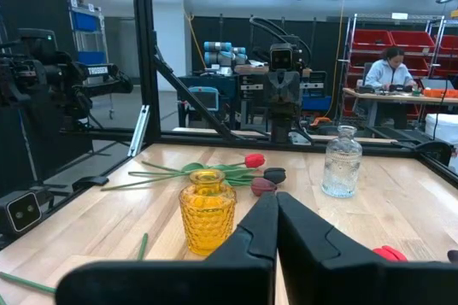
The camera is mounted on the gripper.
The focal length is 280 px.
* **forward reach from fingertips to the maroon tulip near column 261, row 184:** 353 mm
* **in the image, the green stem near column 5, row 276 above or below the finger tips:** Below
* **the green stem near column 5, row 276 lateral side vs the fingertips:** Left
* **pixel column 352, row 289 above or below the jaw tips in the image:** Below
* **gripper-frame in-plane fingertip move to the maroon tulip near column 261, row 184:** Right: 8 mm, then down: 170 mm
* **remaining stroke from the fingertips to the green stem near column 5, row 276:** 139 mm
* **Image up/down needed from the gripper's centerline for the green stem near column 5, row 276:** Down
